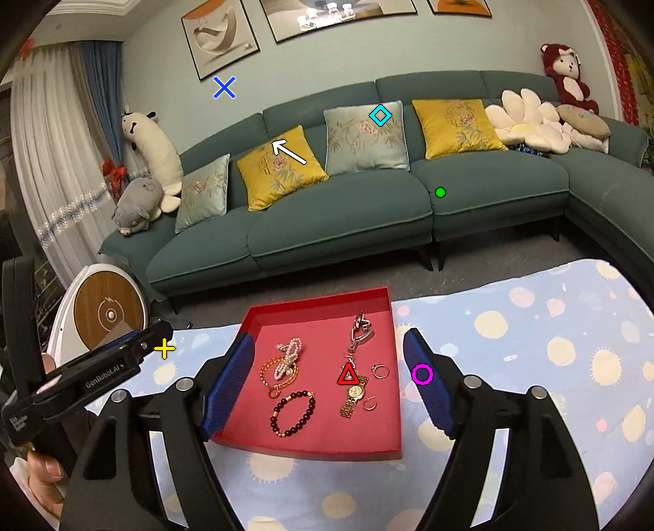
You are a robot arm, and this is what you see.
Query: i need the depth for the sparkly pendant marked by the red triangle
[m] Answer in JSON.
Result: {"answer_m": 0.314}
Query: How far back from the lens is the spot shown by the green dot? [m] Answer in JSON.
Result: {"answer_m": 0.796}
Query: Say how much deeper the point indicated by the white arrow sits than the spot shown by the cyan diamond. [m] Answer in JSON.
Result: {"answer_m": 0.168}
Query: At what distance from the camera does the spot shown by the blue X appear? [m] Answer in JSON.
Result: {"answer_m": 1.293}
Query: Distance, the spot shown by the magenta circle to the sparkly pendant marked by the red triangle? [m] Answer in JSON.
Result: {"answer_m": 0.248}
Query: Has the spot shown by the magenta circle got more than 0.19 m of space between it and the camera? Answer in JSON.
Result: {"answer": false}
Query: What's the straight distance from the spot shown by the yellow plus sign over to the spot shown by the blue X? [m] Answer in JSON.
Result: {"answer_m": 1.664}
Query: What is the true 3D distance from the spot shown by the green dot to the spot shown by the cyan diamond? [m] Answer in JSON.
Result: {"answer_m": 0.562}
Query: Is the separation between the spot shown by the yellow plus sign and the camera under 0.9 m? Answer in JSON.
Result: {"answer": true}
